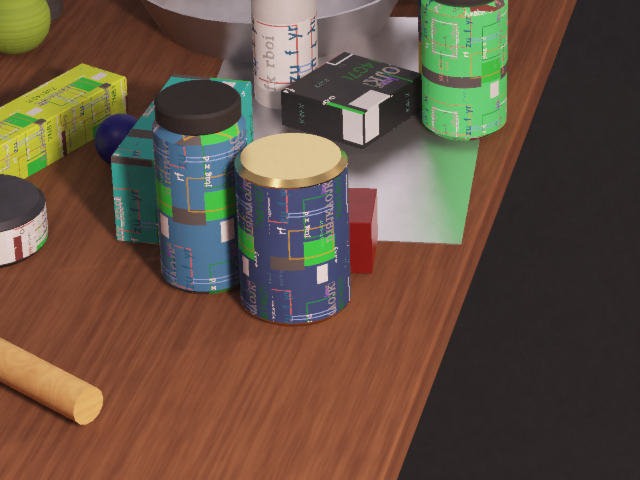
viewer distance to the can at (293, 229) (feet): 5.4
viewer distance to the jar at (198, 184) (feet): 5.5
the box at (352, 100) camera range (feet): 6.3
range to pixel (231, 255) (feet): 5.7
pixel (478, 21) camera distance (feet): 6.1
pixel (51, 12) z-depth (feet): 7.0
